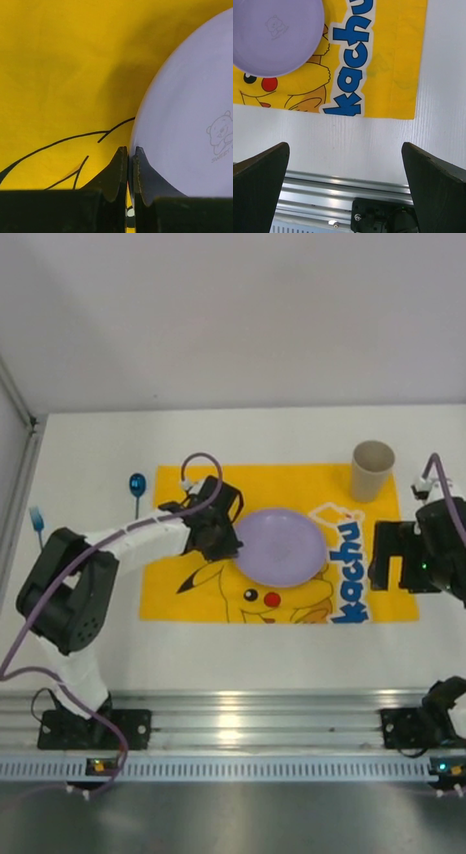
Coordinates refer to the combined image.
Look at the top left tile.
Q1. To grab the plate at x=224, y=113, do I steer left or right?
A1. Right.

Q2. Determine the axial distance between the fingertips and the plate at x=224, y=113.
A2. ~1.6 inches.

